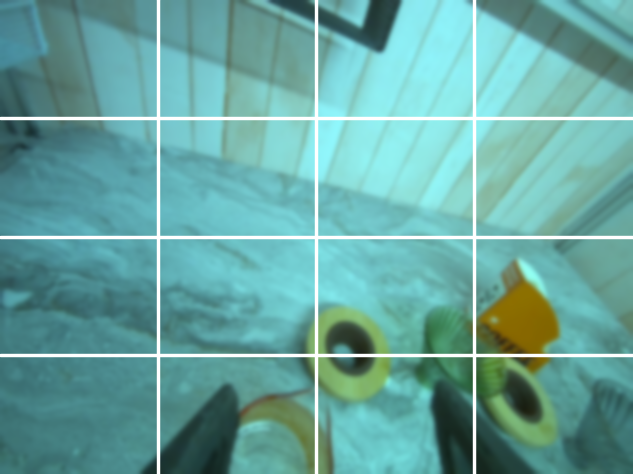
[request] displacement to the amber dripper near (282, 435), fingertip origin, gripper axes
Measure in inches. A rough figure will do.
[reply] 2 left, 7 down and 3 forward
